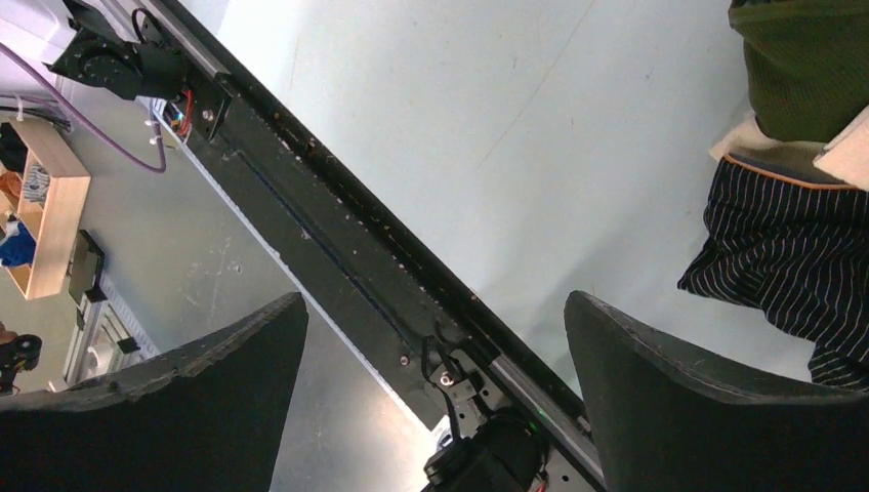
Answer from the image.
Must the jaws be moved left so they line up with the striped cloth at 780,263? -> no
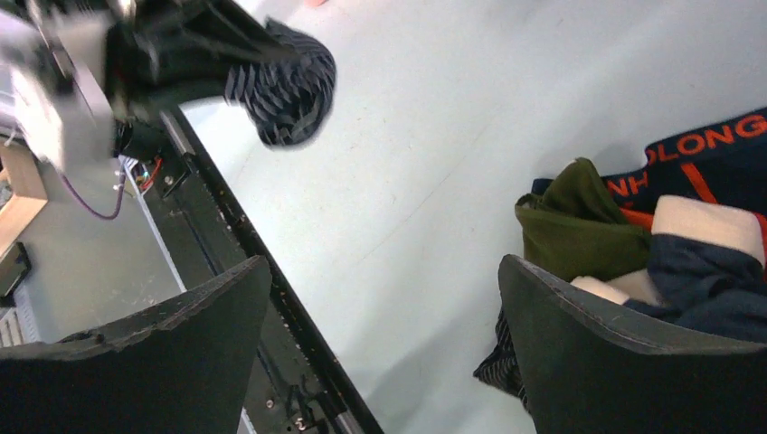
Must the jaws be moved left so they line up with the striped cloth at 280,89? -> yes
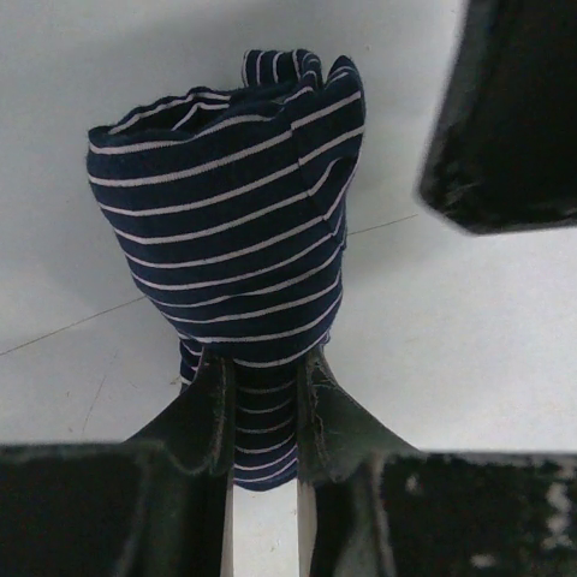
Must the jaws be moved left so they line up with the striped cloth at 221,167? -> yes
